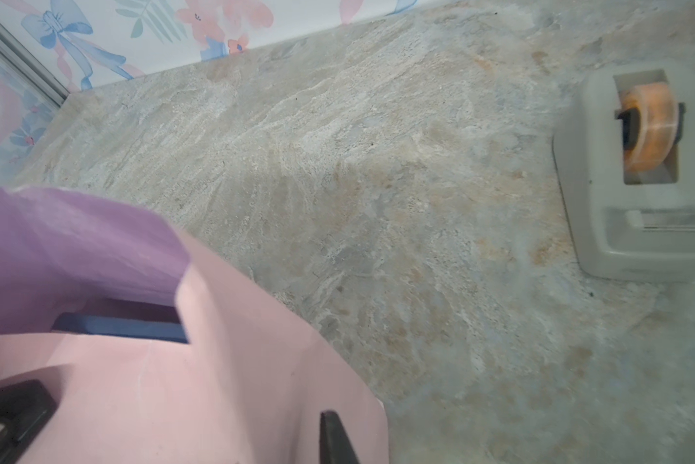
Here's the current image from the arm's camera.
Relative to the end effector, the tape dispenser located at (636, 178) falls on the right.
Counting only the direction the gripper points, the tape dispenser located at (636, 178) is ahead of the jaw tips by 11.7cm.
